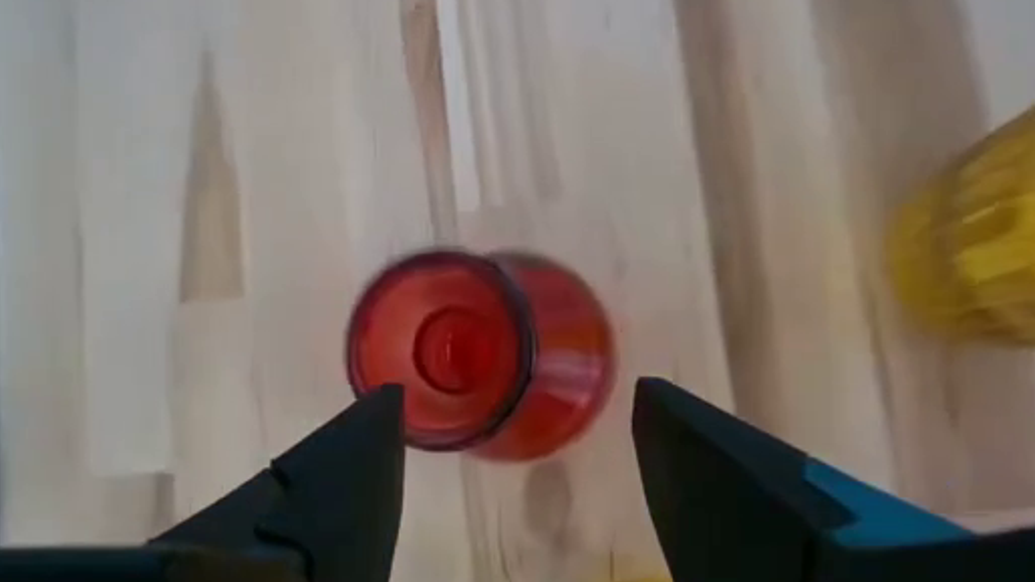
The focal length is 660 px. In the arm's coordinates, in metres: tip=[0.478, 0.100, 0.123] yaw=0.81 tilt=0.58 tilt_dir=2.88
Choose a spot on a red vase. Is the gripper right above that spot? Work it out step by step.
Red vase: pixel (480, 329)
Spot straight below the gripper: (583, 398)
Error right in the picture ≈ -0.016 m
Error up in the picture ≈ 0.015 m
Picture right, in the arm's axes = (cos(yaw), sin(yaw)) = (cos(0.81), sin(0.81)) = (0.689, 0.724)
Picture up, in the arm's axes = (-sin(yaw), cos(yaw)) = (-0.724, 0.689)
Move = error right · picture right + error up · picture up = -0.016 · (0.689, 0.724) + 0.015 · (-0.724, 0.689) = (-0.022, -0.001) m
Target = tip + move = (0.478, 0.100) + (-0.022, -0.001) = (0.456, 0.099) m
Length of the move = √((-0.022)² + (-0.001)²) = 0.022 m
Lined up (within 0.02 m)? 0.022 ≥ 0.02, so no
